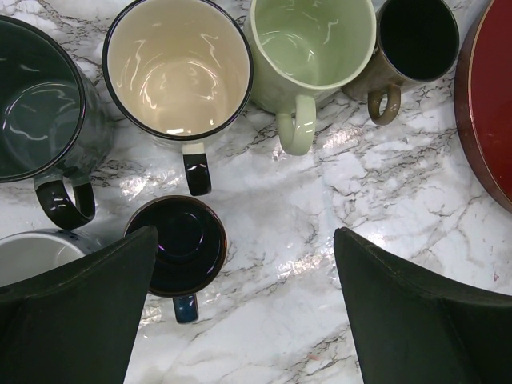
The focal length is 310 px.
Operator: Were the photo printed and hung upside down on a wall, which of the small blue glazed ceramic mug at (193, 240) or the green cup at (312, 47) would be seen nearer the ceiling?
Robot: the small blue glazed ceramic mug
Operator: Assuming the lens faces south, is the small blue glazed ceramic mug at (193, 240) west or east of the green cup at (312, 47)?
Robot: east
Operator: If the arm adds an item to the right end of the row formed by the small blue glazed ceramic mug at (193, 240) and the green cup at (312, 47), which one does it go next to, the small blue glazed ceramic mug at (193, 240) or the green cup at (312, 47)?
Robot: the green cup
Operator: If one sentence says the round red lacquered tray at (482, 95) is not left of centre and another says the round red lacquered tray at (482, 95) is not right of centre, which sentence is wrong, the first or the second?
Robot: the second
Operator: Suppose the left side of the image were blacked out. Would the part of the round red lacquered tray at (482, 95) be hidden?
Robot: no
